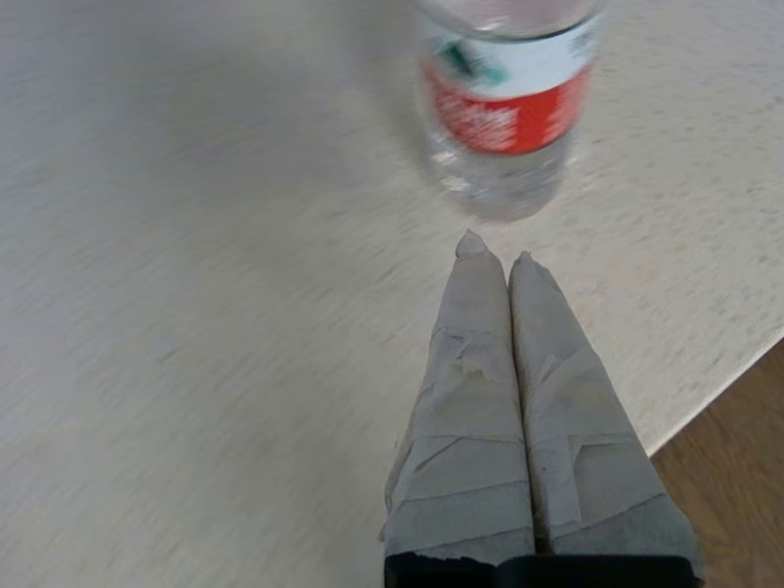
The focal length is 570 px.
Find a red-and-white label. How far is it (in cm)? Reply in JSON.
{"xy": [507, 85], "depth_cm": 18.1}
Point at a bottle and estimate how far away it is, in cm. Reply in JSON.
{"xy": [507, 43], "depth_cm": 16.5}
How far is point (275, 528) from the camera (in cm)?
22.6
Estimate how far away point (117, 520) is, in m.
0.228
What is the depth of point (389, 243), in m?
0.271
